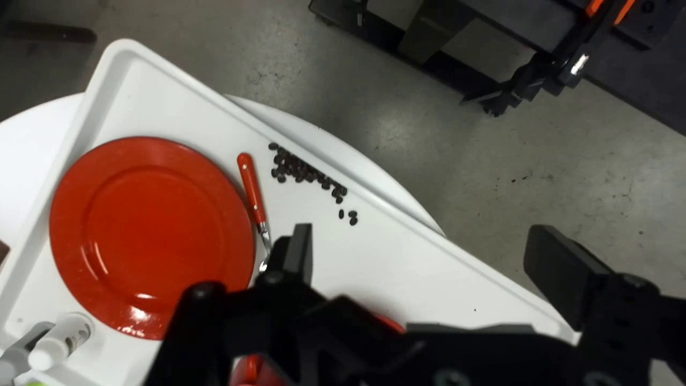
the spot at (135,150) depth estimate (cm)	45.1
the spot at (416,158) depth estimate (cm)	118.6
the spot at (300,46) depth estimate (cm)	116.8
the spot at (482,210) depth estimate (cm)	119.9
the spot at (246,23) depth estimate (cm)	117.3
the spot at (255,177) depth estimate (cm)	46.8
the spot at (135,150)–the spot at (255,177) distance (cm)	13.8
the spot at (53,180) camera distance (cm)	45.4
